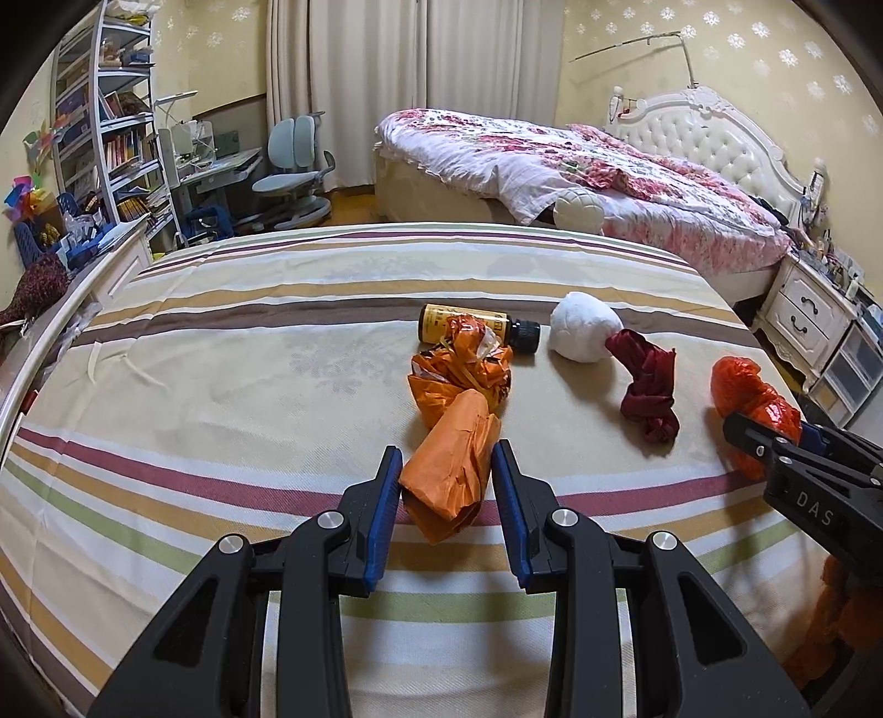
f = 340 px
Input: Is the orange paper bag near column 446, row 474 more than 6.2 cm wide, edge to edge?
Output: no
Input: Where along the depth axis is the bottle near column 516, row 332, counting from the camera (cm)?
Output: 19.0 cm
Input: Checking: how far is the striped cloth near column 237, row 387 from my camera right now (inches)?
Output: 7.0 in
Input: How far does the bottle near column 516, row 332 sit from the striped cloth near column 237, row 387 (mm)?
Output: 170 mm
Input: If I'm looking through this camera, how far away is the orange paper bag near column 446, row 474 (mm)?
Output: 104 mm
